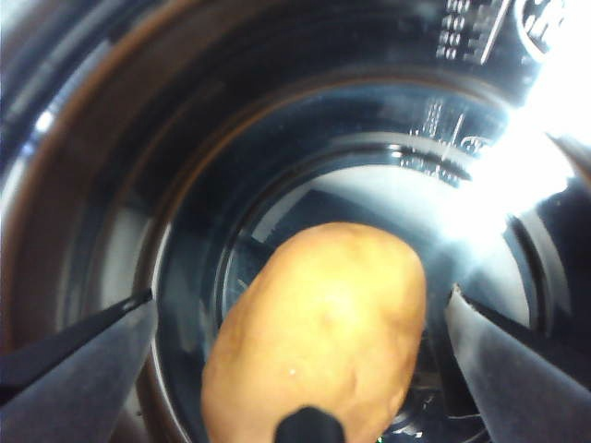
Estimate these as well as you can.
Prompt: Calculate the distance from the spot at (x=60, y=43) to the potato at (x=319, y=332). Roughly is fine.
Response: 10 cm

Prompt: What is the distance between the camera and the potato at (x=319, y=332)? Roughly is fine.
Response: 11 cm

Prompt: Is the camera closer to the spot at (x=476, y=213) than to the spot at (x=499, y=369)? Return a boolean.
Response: false

